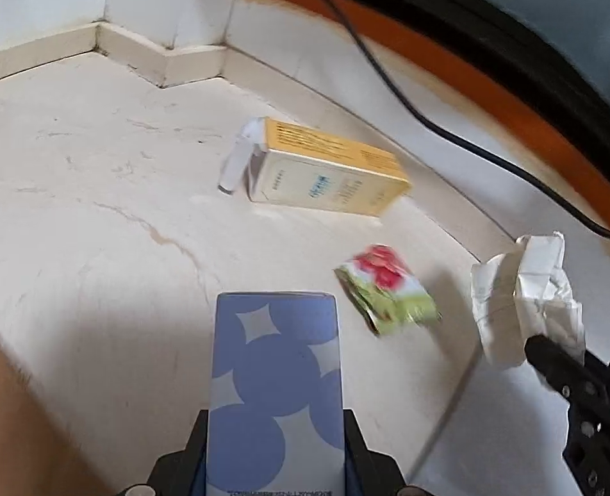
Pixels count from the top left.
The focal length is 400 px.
The spot at pixel <18, 361> is at a depth of 15.6 cm.
Measured from the camera, the spot at pixel <550, 491> is 21.4 cm away.
The real-world distance between the spot at pixel <262, 231> and the spot at pixel <132, 123> is approximately 17.1 cm.
The distance of the spot at pixel <550, 491> from the spot at pixel <400, 157> is about 31.8 cm.
The distance between the lens and the spot at pixel <436, 96> is 32.0 cm.
The spot at pixel <173, 156> lies at roughly 30.9 cm from the camera.
